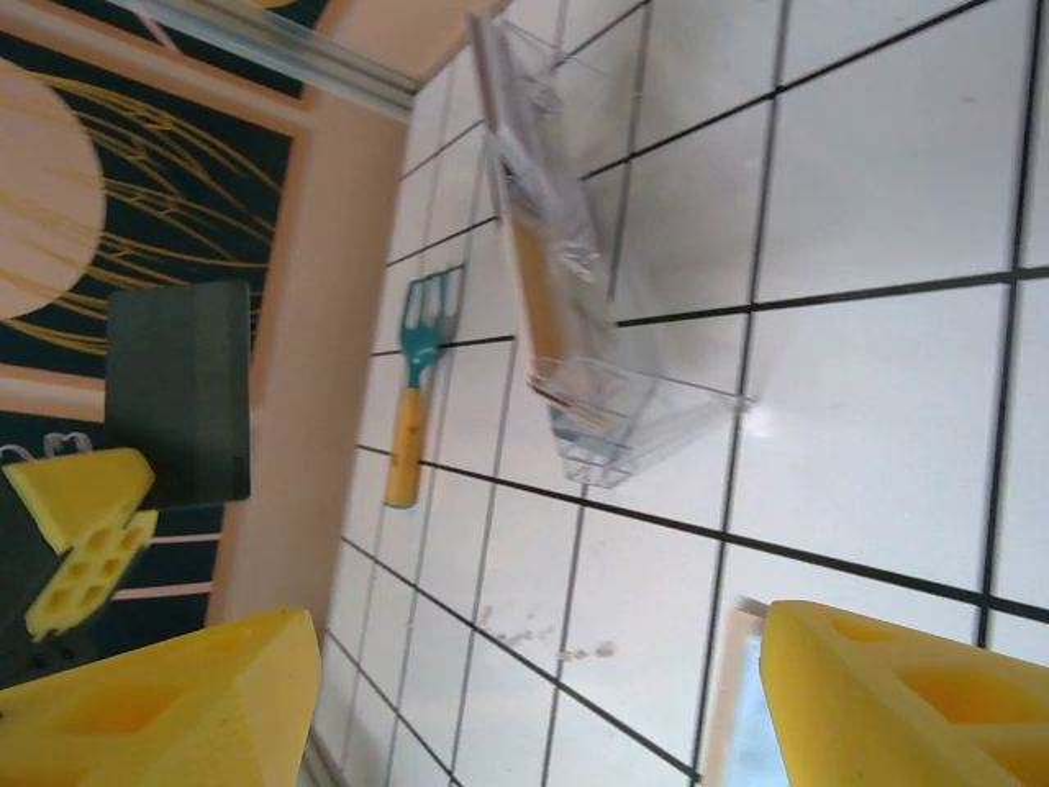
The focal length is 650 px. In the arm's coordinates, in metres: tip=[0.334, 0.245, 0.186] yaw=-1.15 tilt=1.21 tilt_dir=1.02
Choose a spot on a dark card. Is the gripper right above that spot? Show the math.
Dark card: at (181, 384)
Going straight down, the gripper lands: right of the image
Error right in the image ≈ -0.167 m
Error up in the image ≈ 0.099 m
Image right, in the arm's axes = (cos(yaw), sin(yaw)) = (cos(-1.15), sin(-1.15)) = (0.408, -0.913)
Image up, in the arm's axes = (-sin(yaw), cos(yaw)) = (0.913, 0.408)
Move = error right × image right + error up × image up = -0.167 × (0.408, -0.913) + 0.099 × (0.913, 0.408) = (0.022, 0.193) m
New position = tip + move = (0.334, 0.245) + (0.022, 0.193) = (0.356, 0.438) m
Length of the move = √(0.022² + 0.193²) = 0.194 m
Lined up (within 0.02 m)? 0.194 ≥ 0.02, so no
